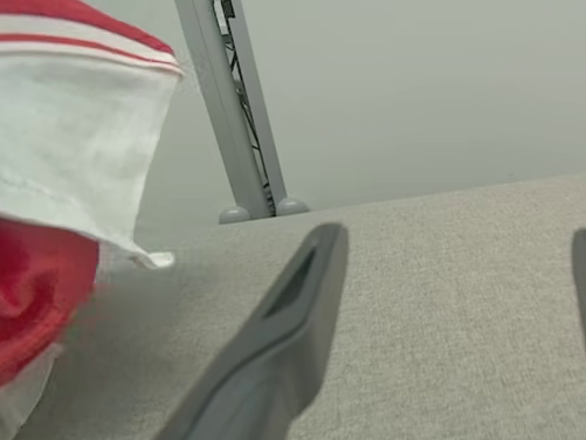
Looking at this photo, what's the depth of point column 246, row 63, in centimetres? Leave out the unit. 68.2
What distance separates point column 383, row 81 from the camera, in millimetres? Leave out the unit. 664
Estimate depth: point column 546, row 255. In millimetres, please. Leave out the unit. 318
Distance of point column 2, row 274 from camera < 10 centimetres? No
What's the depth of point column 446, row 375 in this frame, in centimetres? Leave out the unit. 25.4
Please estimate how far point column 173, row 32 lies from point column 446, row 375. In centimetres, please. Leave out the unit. 53.6
